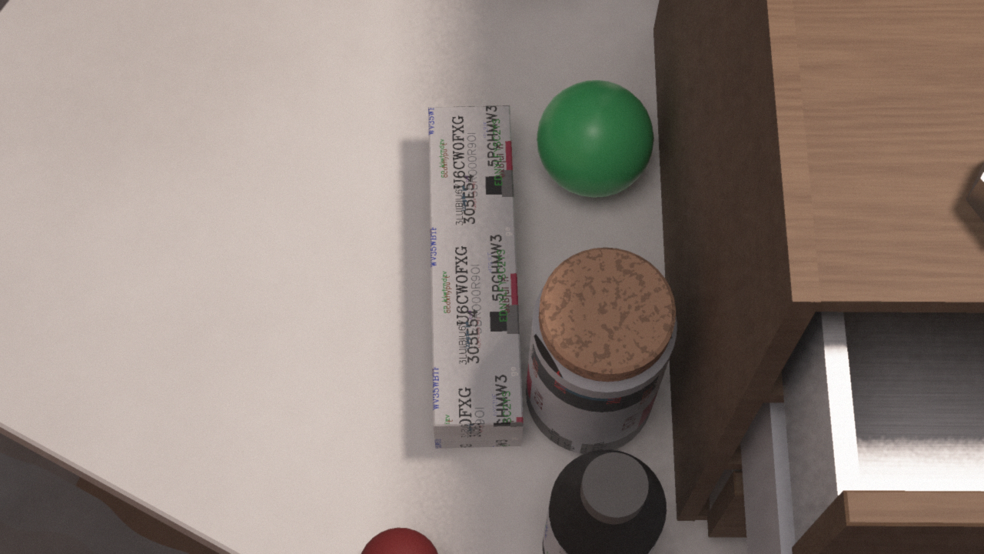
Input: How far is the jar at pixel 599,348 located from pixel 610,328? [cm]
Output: 1.2 cm
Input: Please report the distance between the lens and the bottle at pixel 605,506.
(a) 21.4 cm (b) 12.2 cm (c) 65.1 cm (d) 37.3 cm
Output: (c) 65.1 cm
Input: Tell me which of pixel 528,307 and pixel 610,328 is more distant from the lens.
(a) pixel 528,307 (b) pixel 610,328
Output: (a) pixel 528,307
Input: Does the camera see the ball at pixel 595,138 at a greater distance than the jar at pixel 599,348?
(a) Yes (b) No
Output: (a) Yes
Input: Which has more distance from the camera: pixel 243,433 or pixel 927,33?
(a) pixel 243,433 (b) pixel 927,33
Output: (a) pixel 243,433
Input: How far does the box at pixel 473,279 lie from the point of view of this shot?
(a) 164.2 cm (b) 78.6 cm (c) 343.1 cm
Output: (b) 78.6 cm
